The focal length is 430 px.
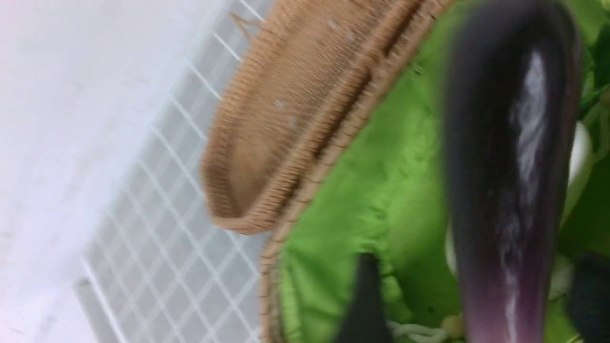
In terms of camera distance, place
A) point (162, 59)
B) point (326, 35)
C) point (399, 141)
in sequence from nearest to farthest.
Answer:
1. point (399, 141)
2. point (326, 35)
3. point (162, 59)

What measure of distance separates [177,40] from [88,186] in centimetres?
21.6

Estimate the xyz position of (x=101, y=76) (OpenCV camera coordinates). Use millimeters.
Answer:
(-212, -103, 444)

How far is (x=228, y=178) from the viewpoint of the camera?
0.402m

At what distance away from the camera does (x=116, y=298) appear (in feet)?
1.951

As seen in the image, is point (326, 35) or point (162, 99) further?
point (162, 99)

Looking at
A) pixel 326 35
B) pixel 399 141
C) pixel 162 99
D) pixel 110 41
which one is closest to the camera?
pixel 399 141

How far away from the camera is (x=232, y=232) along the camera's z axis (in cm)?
46.2

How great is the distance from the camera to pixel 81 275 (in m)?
0.646

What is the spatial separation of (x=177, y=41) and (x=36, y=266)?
0.366m

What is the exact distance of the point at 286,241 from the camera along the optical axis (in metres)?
0.266

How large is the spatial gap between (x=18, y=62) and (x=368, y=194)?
341 millimetres

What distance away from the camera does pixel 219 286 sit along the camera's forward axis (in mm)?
470

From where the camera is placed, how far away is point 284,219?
26.9cm

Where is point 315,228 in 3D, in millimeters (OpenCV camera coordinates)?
(5, 33, 276)

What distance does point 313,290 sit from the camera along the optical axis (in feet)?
0.928

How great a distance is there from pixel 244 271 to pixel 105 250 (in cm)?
27.6

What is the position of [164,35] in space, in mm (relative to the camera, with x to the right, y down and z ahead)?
(-150, -149, 454)

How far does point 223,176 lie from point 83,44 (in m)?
0.186

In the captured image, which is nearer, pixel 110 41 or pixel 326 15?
pixel 326 15

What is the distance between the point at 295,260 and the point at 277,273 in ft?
0.047

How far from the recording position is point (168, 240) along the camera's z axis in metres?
0.528

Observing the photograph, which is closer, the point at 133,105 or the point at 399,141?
the point at 399,141
